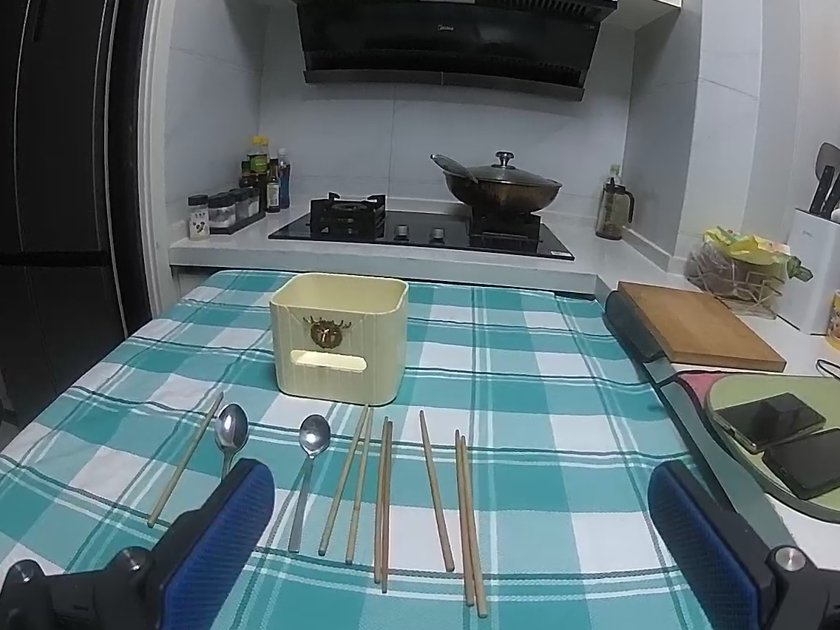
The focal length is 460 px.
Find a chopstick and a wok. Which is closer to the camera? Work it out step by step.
Chopstick: pixel (435, 494), depth: about 42.1 cm
Wok: pixel (497, 187), depth: about 108.3 cm
Comparison: 42.1 < 108.3
Answer: chopstick
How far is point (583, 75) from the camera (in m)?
1.211
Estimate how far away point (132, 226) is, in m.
0.851
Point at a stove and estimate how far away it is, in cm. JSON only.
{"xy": [337, 220], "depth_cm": 116.3}
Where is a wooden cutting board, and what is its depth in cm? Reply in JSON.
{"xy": [694, 327], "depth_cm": 66.9}
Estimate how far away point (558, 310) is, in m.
0.907
